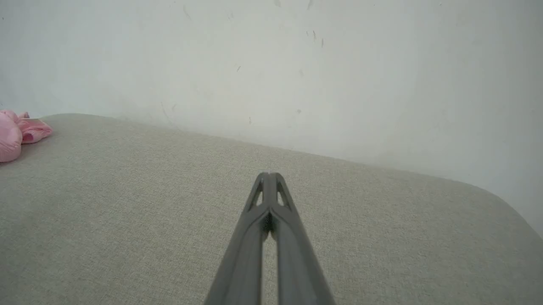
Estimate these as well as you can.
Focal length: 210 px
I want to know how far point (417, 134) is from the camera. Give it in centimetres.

Approximately 47.1 centimetres

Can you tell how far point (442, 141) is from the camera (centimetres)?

Approximately 46.5 centimetres

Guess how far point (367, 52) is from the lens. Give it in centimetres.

Approximately 40.7 centimetres

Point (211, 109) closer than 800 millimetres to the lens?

Yep

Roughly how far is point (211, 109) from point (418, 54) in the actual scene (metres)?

Approximately 0.483 metres

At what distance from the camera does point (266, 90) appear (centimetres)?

Approximately 50.3 centimetres

